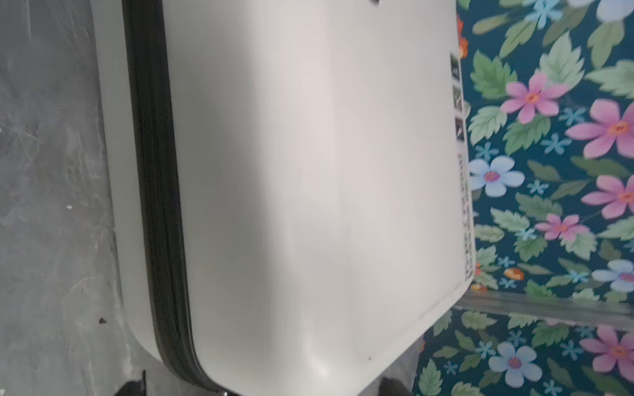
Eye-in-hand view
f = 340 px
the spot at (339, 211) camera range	175mm
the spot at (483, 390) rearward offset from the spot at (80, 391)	532mm
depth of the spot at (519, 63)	519mm
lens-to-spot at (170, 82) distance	170mm
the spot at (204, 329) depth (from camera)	184mm
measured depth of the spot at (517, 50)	509mm
